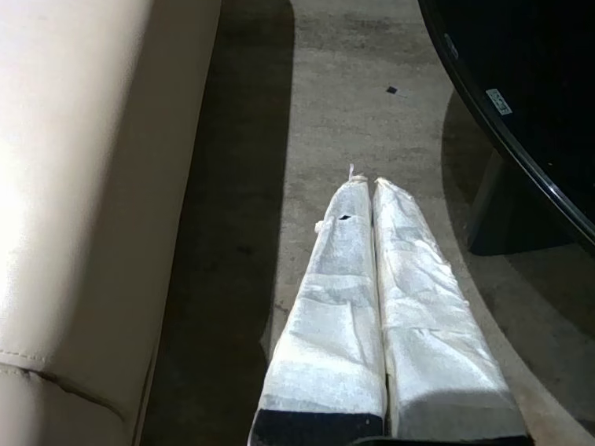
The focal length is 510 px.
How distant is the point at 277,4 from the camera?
1.07 m

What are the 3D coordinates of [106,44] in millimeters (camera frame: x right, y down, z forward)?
(-145, -136, 392)

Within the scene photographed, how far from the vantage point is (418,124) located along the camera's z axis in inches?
35.99

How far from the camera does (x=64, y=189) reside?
1.108 ft

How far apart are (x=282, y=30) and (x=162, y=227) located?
0.65 m

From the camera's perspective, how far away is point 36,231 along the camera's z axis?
0.32 metres

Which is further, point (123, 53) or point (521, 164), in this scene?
point (123, 53)

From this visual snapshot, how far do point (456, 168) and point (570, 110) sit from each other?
503 millimetres

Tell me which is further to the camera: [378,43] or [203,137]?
[378,43]

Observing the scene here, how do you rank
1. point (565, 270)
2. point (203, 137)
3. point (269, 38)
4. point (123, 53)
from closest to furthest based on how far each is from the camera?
point (123, 53) < point (565, 270) < point (203, 137) < point (269, 38)

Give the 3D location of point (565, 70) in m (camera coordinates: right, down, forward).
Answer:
(0.214, -0.122, 0.395)

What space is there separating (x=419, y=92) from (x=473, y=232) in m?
0.34

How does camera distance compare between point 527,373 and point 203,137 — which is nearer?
point 527,373

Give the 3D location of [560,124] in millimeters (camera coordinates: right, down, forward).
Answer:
(194, -73, 366)

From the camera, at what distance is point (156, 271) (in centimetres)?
51.3

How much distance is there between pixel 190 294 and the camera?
0.75 meters

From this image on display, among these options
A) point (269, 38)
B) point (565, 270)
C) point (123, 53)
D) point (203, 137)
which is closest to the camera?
point (123, 53)

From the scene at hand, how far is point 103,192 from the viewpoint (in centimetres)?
35.5

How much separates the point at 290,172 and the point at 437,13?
1.537 feet

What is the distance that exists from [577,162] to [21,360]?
37.7cm

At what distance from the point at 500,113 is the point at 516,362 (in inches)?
18.03

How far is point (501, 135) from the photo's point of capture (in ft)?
1.18

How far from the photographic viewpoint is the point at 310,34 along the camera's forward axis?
3.375ft
